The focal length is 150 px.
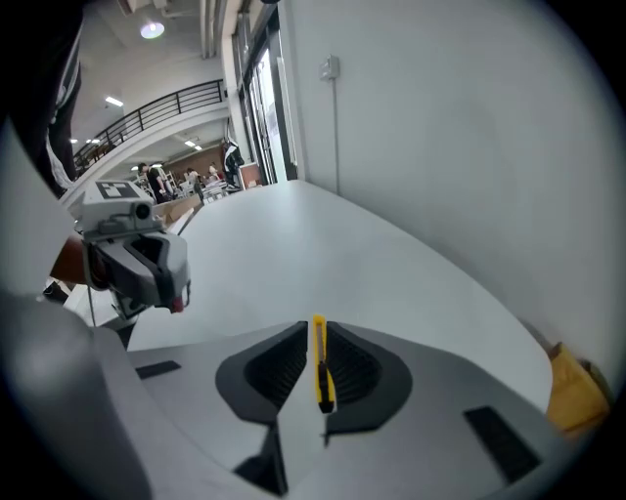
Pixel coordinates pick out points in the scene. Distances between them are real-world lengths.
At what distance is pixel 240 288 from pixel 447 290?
34.4cm

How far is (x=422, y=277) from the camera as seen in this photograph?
0.700ft

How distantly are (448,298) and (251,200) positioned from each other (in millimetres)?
750

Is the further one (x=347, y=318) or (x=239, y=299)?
(x=239, y=299)

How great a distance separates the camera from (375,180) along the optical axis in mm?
469

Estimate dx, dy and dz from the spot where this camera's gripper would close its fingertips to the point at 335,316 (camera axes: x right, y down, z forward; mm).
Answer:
(34, 35, 76)

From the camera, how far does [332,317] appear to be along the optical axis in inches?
7.18

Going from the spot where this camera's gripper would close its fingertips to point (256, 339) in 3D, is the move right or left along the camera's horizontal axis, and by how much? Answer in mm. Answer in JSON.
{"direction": "left", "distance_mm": 68}

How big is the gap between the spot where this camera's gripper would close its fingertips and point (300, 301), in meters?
0.103

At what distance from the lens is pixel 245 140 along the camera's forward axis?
3054 millimetres

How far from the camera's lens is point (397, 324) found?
0.161 meters

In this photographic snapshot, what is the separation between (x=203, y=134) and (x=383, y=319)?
6.275 meters

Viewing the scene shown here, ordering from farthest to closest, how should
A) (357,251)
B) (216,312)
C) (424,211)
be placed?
(424,211)
(357,251)
(216,312)

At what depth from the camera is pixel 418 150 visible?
0.980ft

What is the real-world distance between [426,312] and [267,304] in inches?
8.97

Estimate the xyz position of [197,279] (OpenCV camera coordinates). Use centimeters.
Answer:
(-24.6, 6.2, 25.5)

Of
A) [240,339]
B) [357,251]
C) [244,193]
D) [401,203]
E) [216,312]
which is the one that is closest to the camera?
[240,339]

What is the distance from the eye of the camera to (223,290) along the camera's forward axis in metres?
0.230

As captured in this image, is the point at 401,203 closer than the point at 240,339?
No

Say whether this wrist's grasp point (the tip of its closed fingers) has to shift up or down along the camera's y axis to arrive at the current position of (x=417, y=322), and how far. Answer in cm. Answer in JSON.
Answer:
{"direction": "down", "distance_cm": 4.2}

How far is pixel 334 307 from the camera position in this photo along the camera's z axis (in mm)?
194

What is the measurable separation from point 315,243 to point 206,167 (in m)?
5.913

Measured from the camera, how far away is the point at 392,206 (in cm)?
44.8

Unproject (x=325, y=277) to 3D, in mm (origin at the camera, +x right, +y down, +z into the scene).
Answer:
(16, 46, 238)

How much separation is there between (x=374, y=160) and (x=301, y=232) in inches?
14.08

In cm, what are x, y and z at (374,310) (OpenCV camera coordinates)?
(7.9, 8.1, 18.3)

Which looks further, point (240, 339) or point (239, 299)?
point (239, 299)
